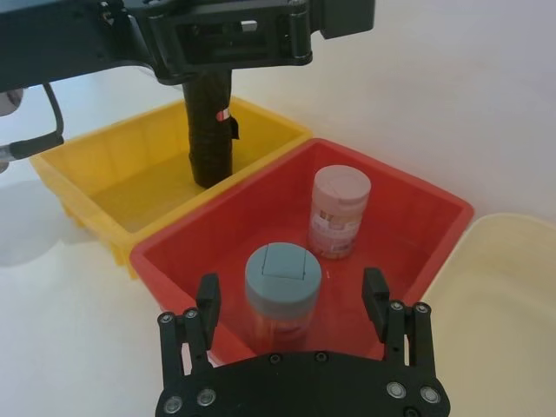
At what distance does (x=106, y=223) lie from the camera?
0.867ft

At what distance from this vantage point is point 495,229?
0.292 metres

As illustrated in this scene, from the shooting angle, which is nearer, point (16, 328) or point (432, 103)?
point (16, 328)

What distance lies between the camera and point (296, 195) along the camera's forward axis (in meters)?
0.380

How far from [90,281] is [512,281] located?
382mm

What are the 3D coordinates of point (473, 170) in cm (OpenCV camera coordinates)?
(20.4, -4.0, 35.6)

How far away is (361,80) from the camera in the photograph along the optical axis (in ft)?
1.279

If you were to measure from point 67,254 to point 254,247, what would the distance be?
0.578ft

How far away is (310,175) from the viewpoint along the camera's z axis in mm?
384

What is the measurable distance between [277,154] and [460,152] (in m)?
0.192

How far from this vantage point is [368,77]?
38.3 cm

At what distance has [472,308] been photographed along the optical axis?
0.984ft

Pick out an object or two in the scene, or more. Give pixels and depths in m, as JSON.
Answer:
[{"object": "blue-lidded jar", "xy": [282, 280], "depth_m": 0.213}]

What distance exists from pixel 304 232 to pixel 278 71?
23.4cm

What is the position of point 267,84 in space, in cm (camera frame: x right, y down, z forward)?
(-1.7, -17.5, 48.2)

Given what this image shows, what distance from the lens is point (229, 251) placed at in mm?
327

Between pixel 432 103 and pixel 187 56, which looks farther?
pixel 432 103

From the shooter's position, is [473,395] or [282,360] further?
[473,395]
